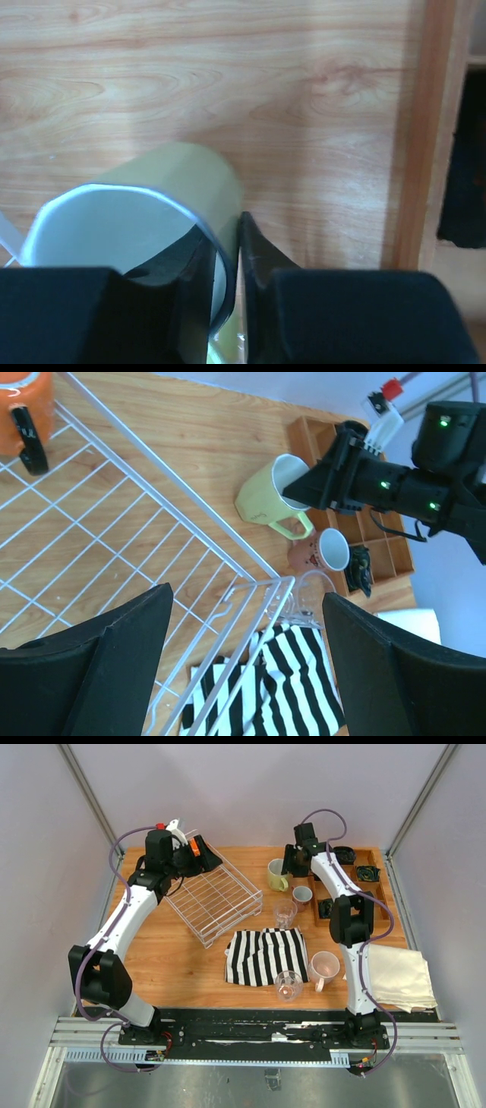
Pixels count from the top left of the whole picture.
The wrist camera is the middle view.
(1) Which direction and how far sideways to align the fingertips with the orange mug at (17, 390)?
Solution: 18.1 cm left.
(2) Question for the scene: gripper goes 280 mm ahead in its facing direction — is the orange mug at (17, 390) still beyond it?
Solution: No.
